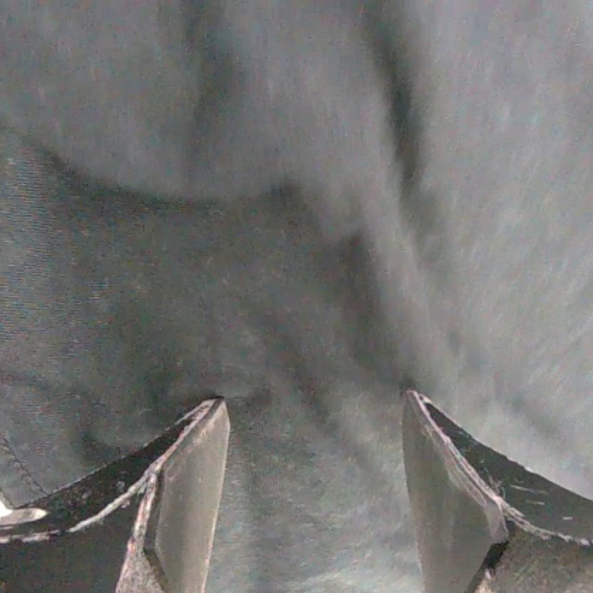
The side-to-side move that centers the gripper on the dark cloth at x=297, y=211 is 3mm to the left.
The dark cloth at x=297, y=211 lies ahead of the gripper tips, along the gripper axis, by 30mm.
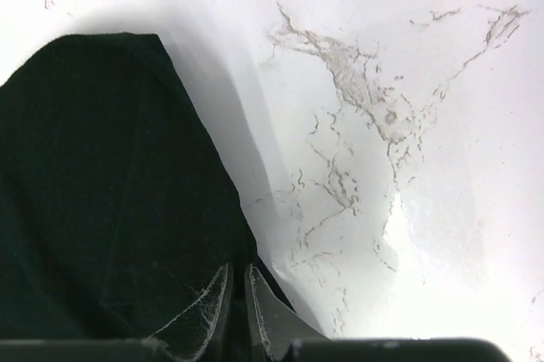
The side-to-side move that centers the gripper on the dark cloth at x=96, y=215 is 70mm to the left.
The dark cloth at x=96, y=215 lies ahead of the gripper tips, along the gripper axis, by 39mm.
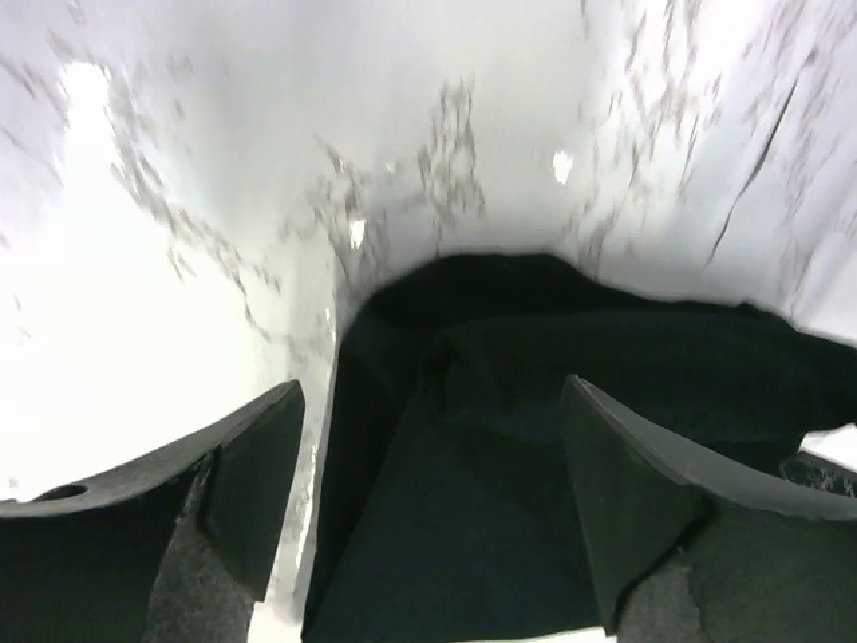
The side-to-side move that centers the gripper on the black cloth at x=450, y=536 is 9mm to the right.
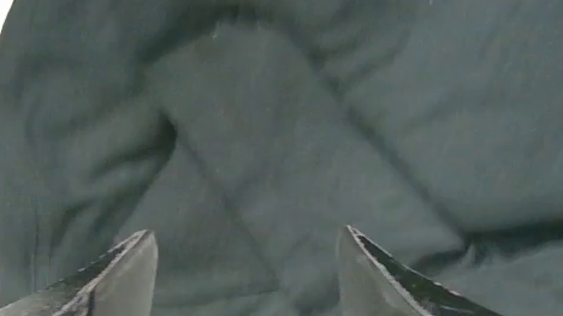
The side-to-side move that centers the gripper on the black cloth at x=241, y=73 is 2mm to the left.
